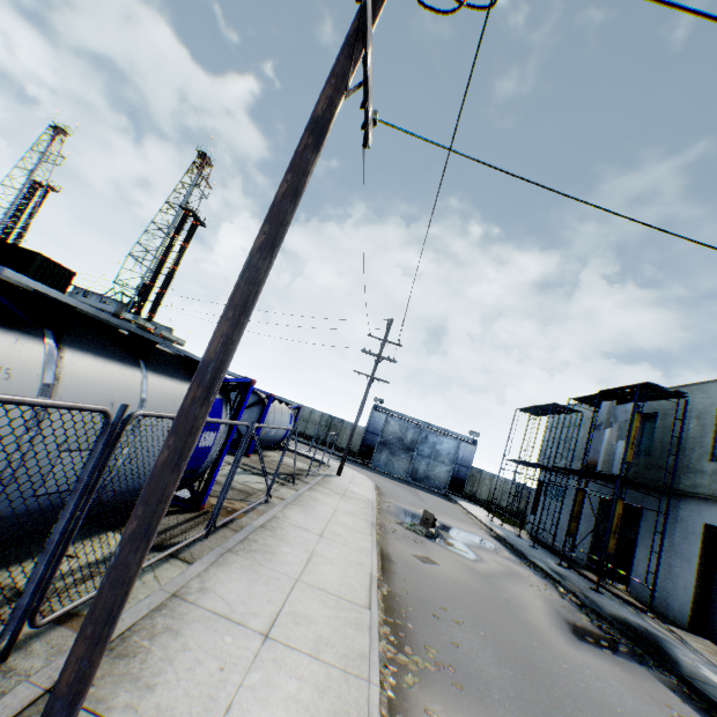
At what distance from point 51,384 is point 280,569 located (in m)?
4.86

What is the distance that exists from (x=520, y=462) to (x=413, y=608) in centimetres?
2252

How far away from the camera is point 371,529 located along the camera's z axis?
11.9 meters

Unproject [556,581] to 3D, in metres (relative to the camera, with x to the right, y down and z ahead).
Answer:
(7.81, 8.77, 14.70)

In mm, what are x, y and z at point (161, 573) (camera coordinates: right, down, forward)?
(-2732, 2967, 5140)

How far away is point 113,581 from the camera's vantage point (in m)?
2.52

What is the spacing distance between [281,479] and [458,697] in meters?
10.4

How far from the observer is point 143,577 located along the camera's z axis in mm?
4888

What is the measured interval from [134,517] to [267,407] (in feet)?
48.4

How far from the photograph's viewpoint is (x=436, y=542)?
14244 mm

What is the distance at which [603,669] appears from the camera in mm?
7971

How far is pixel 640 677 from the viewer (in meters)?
8.27

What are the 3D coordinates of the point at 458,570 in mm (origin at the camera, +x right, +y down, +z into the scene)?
(3080, 6547, 11497)

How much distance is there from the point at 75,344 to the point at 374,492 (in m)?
18.2

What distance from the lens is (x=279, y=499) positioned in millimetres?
11408

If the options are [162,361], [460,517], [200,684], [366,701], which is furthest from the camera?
[460,517]

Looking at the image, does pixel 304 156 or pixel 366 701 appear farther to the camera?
pixel 366 701

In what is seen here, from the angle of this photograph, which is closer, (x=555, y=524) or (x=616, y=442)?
(x=616, y=442)

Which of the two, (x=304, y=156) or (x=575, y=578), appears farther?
(x=575, y=578)

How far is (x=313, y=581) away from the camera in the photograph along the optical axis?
261 inches

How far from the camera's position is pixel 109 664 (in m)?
3.39

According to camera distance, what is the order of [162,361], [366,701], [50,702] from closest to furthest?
[50,702] → [366,701] → [162,361]

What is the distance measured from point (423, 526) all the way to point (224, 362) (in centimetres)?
1509
